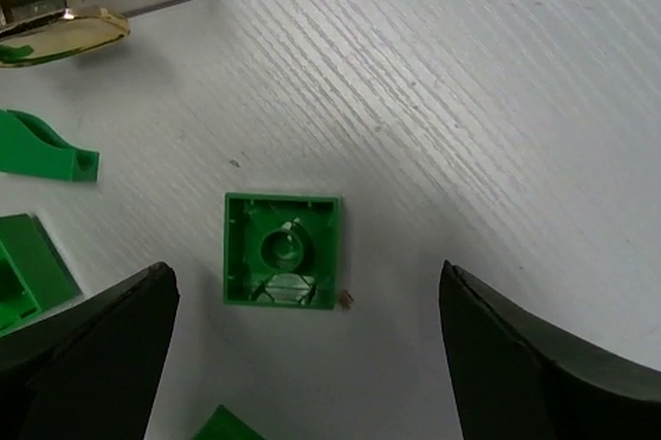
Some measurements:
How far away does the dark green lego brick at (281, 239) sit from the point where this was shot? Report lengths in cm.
15.4
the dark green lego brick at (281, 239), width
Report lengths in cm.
3.2
